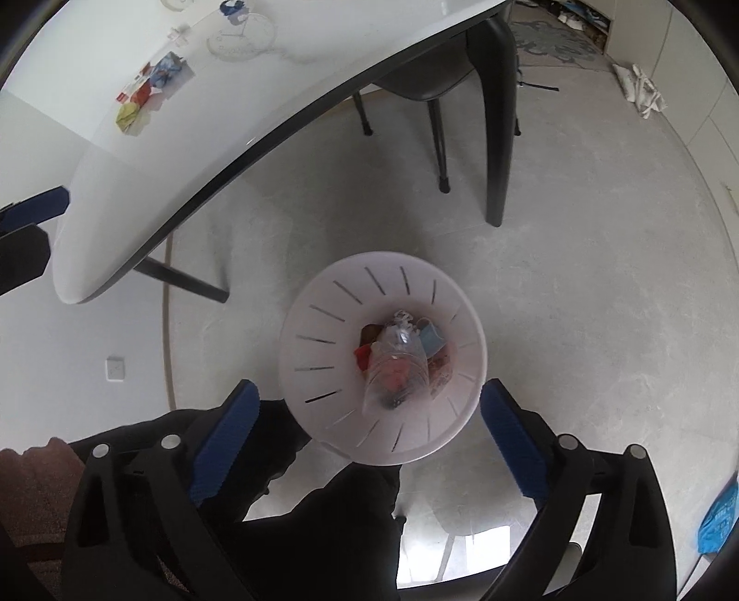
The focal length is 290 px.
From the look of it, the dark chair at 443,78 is 490 millimetres from the camera.
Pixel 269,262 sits 1038 millimetres from the camera.
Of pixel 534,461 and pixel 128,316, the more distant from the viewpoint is pixel 128,316.
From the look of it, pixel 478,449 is 724 millimetres from the camera.
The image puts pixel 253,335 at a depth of 1004 millimetres.
